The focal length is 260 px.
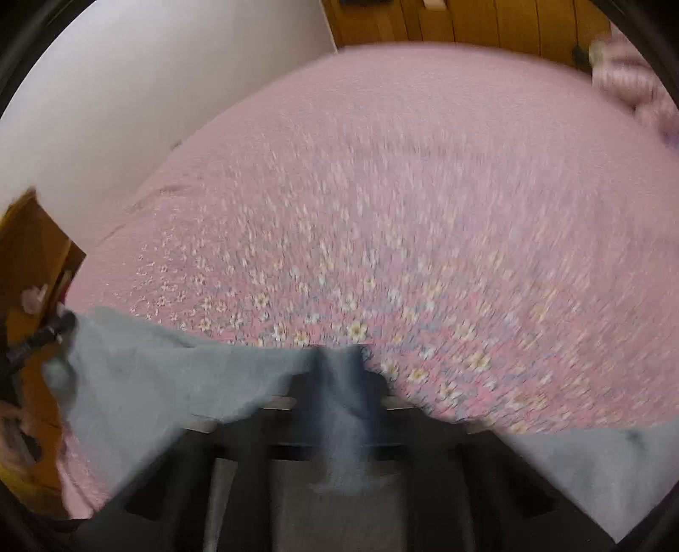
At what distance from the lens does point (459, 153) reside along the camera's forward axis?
22.2 cm

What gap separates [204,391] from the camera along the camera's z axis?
141 mm

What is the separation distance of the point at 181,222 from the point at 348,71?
0.66 meters

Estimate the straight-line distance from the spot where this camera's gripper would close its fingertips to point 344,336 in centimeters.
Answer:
1.9

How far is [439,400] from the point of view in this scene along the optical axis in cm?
11.5

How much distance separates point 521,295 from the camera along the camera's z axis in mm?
133

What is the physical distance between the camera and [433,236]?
0.17 meters

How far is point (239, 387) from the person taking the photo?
0.14 m

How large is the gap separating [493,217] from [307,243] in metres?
0.15

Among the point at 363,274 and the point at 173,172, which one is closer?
the point at 363,274

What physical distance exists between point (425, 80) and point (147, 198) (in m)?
0.61

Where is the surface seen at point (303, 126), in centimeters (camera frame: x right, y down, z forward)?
(-5.2, -24.0, 33.9)

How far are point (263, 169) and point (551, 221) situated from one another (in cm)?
30.7

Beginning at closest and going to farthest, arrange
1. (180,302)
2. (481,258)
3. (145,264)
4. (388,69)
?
(481,258), (180,302), (145,264), (388,69)

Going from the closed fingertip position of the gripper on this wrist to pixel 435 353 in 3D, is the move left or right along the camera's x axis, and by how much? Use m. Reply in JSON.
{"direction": "right", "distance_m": 0.051}

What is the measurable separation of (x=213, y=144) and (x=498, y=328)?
544 mm

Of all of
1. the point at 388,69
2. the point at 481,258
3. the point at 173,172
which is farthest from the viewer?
the point at 388,69

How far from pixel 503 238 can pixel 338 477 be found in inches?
7.13

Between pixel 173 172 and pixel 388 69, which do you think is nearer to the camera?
pixel 173 172

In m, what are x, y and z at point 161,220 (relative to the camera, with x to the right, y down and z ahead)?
(-0.248, -0.093, 0.297)

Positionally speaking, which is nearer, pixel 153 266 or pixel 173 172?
pixel 153 266

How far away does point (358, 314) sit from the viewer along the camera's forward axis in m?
0.15

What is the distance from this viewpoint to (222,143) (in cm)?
40.4

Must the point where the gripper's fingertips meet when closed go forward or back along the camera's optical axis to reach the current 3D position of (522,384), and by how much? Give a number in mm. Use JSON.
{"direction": "back", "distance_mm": 24}

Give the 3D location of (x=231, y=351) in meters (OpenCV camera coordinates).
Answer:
(-0.069, 0.042, 0.155)

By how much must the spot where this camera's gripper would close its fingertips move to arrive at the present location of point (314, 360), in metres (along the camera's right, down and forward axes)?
(-0.014, 0.003, 0.005)

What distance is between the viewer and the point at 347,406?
0.12m
